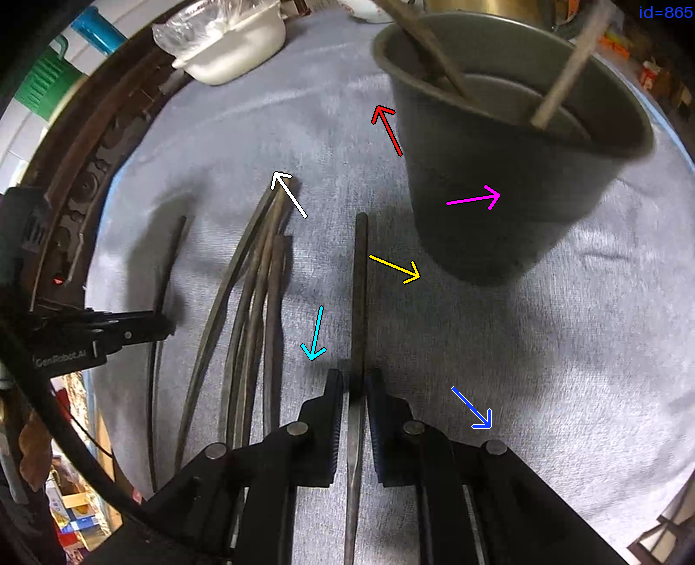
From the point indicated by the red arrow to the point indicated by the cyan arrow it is 7.3 inches.
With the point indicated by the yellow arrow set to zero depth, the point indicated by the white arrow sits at 1.2 inches.
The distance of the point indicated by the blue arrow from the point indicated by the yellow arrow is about 3.3 inches.
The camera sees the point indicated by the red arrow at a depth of 6.4 inches.
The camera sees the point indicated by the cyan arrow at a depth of 5.4 inches.
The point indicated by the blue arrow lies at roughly 4.2 inches from the camera.
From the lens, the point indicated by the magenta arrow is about 2.1 inches away.
